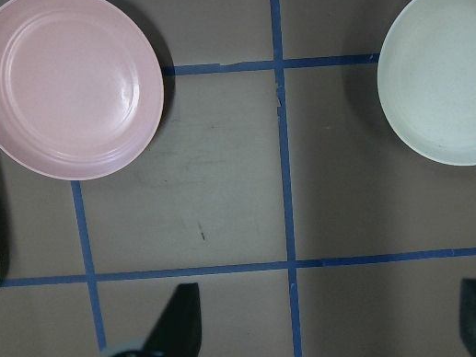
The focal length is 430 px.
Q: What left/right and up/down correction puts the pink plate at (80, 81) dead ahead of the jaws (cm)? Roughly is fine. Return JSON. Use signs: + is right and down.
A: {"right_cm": -25, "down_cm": -8}
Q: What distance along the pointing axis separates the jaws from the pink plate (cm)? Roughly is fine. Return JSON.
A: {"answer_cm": 31}
